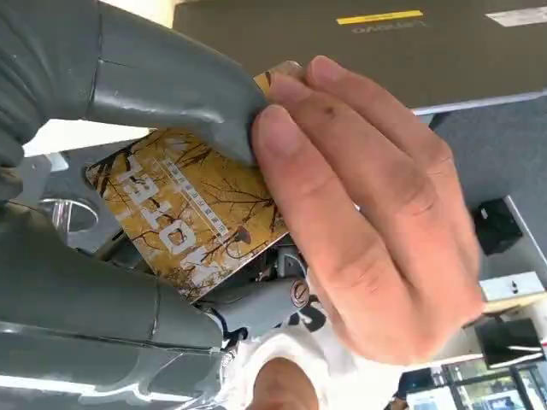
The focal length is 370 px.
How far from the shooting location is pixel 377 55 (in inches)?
11.12

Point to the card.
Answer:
(192, 206)

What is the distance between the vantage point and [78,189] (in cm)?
186.7

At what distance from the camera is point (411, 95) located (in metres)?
0.236

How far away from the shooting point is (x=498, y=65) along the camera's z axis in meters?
0.257

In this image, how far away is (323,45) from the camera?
0.302m
